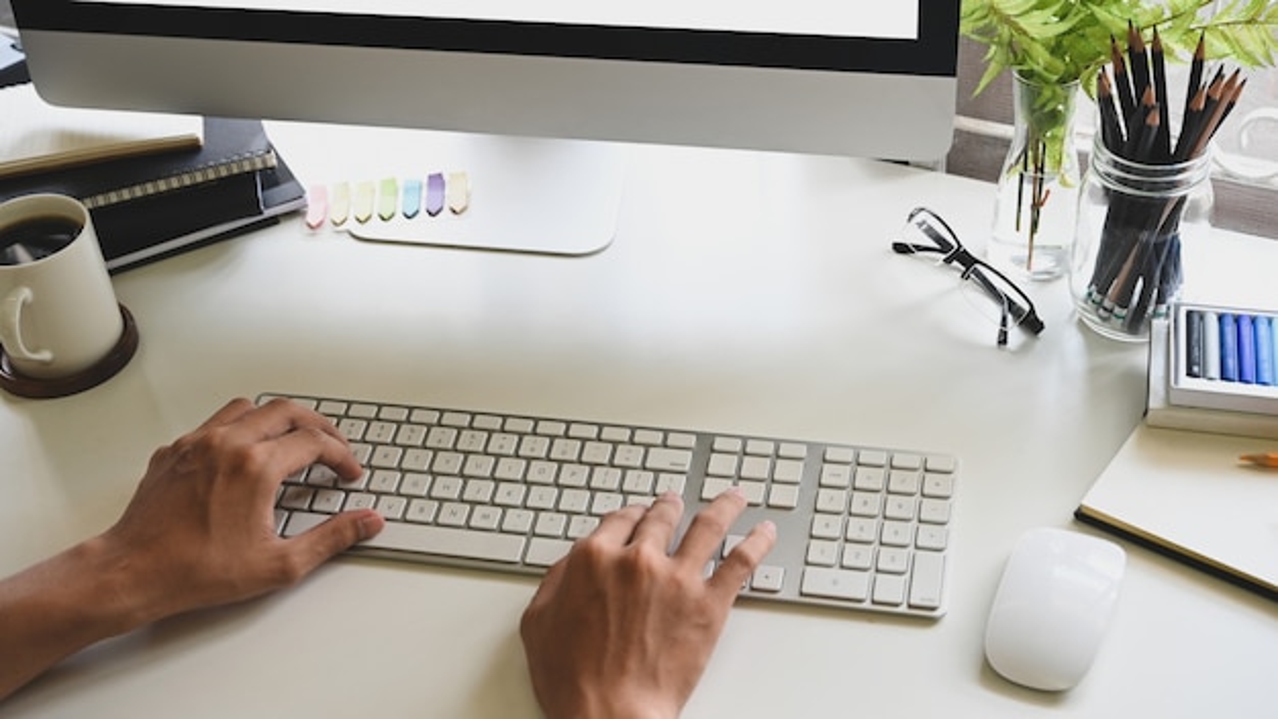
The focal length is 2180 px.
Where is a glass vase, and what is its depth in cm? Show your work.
Position in the image: (1038, 184)
Opposite edges: (1029, 276), (1048, 84)
Apparent span = sqrt((1048 - 1029)^2 + (276 - 84)^2) = 193 px
Physical span ≈ 13.6 cm
Distance from the camera = focal length * physical span / apparent span = 2180 * 13.6 / 193 = 153.6 cm
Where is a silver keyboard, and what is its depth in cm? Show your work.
Position in the image: (609, 468)
Opposite edges: (297, 474), (946, 530)
Apparent span = sqrt((946 - 297)^2 + (530 - 474)^2) = 651 px
Physical span ≈ 40.8 cm
Distance from the camera = focal length * physical span / apparent span = 2180 * 40.8 / 651 = 136.6 cm
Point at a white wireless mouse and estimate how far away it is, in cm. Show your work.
Position in the image: (1052, 607)
Opposite edges: (1019, 683), (1085, 536)
Apparent span = sqrt((1085 - 1019)^2 + (683 - 536)^2) = 161 px
Physical span ≈ 9.3 cm
Distance from the camera = focal length * physical span / apparent span = 2180 * 9.3 / 161 = 125.9 cm
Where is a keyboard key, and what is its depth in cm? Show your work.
Position in the image: (448, 542)
Opposite edges: (362, 542), (521, 548)
Apparent span = sqrt((521 - 362)^2 + (548 - 542)^2) = 159 px
Physical span ≈ 9.8 cm
Distance from the camera = focal length * physical span / apparent span = 2180 * 9.8 / 159 = 134.4 cm
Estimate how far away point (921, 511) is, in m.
1.34
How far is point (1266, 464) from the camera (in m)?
1.35
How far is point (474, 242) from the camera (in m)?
1.61
